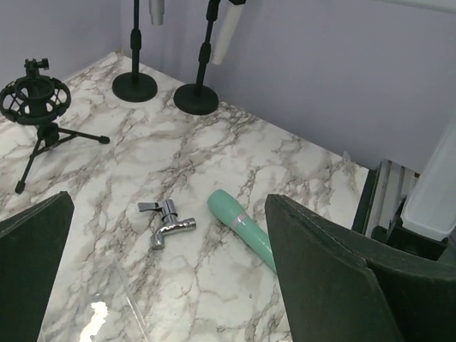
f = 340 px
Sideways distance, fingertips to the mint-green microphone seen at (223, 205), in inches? Should be 2.8 in right.
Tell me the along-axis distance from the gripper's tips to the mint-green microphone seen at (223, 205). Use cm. 22.8 cm.
